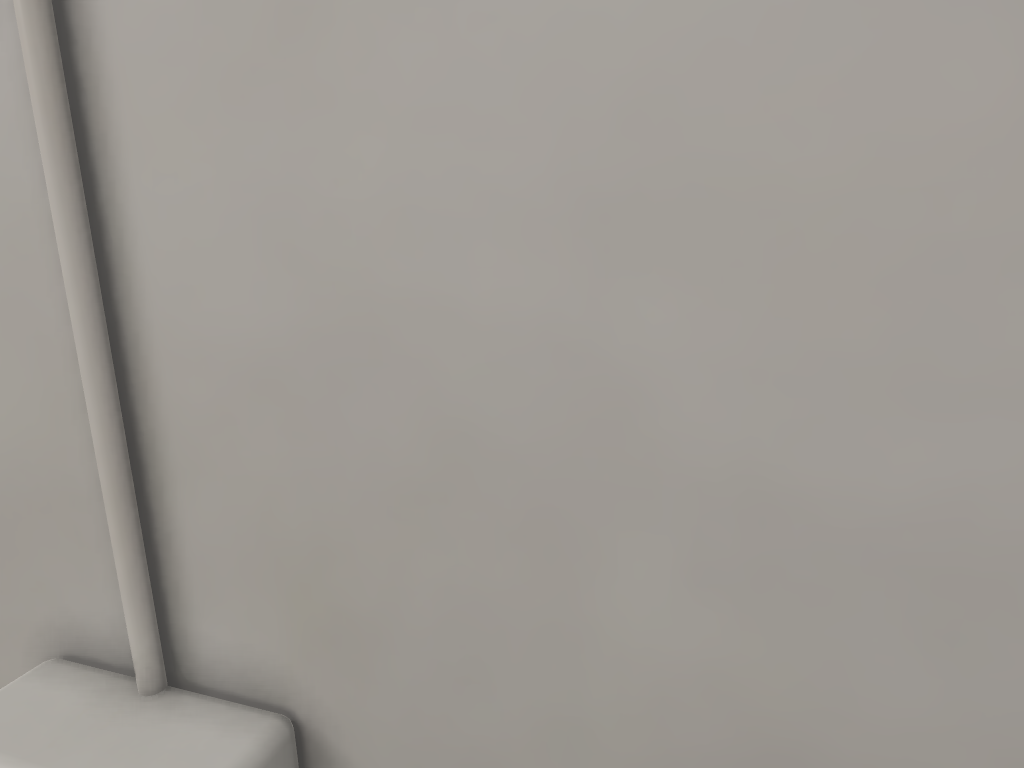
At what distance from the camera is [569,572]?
0.404 meters

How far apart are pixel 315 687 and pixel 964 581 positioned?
397 mm

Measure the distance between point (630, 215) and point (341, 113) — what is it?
0.166 meters

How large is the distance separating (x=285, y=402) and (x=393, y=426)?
75 mm

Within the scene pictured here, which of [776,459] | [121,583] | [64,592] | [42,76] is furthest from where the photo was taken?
[64,592]

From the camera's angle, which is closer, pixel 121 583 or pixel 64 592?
pixel 121 583

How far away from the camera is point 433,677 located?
456mm

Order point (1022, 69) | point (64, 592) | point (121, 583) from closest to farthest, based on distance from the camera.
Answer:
point (1022, 69), point (121, 583), point (64, 592)

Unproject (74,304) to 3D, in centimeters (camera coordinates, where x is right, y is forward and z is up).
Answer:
(-27.6, 45.5, 5.0)

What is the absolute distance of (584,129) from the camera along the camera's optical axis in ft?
1.130

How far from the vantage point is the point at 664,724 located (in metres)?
0.406

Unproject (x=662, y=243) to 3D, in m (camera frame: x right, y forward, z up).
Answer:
(0.072, 0.345, 0.067)

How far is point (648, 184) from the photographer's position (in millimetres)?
340

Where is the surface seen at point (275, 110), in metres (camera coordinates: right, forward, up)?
(-0.131, 0.400, 0.152)

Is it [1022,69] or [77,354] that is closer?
[1022,69]

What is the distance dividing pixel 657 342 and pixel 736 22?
0.145m

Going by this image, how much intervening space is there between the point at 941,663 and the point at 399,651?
0.994ft

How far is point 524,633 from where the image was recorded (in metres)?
0.424

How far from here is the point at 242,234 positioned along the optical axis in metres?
0.427

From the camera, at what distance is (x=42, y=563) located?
1.853 ft

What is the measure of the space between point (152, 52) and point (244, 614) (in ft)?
1.191

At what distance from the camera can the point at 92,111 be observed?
0.443 meters

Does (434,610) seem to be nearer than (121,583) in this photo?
Yes
